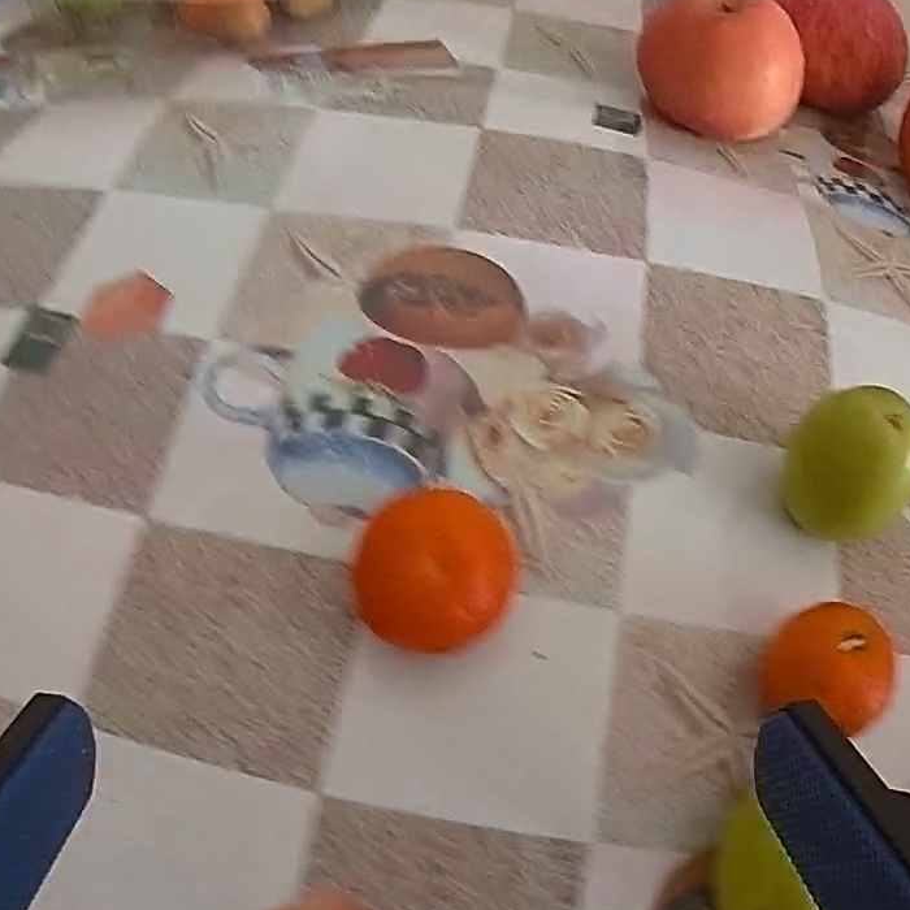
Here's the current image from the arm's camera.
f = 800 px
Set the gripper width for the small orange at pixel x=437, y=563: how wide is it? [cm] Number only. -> 3.8
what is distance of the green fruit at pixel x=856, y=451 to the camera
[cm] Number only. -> 18.1
